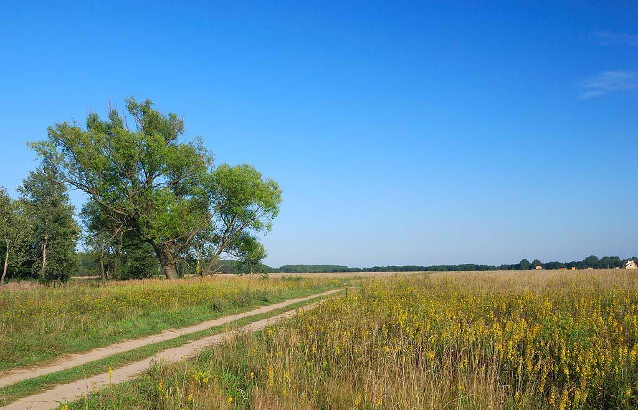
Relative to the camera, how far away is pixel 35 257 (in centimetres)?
4169

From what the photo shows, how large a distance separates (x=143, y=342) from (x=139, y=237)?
84.2ft

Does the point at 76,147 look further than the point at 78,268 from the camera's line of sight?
No

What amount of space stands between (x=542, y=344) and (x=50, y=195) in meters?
46.4

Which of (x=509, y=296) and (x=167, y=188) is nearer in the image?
(x=509, y=296)

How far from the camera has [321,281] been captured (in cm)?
3838

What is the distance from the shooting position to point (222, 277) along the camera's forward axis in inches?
1430

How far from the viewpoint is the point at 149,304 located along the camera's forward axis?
57.1ft

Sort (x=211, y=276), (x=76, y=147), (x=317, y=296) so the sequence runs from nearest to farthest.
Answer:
(x=317, y=296) → (x=76, y=147) → (x=211, y=276)

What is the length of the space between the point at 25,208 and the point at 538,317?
43288 millimetres

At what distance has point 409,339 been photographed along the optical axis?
25.7 ft

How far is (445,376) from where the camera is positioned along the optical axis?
6.68 m

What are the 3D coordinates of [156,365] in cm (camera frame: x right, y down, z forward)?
(-298, 293, 795)

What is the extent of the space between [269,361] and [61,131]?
2987 centimetres

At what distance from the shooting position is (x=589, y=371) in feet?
20.1

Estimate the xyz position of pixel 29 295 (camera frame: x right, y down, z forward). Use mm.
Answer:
(-12823, 4003, 19281)

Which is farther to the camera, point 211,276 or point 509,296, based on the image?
point 211,276

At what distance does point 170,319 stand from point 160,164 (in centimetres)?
2057

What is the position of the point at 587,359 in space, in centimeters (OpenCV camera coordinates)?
(385, 221, 625)

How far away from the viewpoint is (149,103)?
3622 cm

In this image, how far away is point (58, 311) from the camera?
14.4 metres

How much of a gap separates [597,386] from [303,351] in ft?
15.8

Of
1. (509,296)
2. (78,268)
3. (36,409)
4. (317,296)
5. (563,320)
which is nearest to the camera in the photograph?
(36,409)
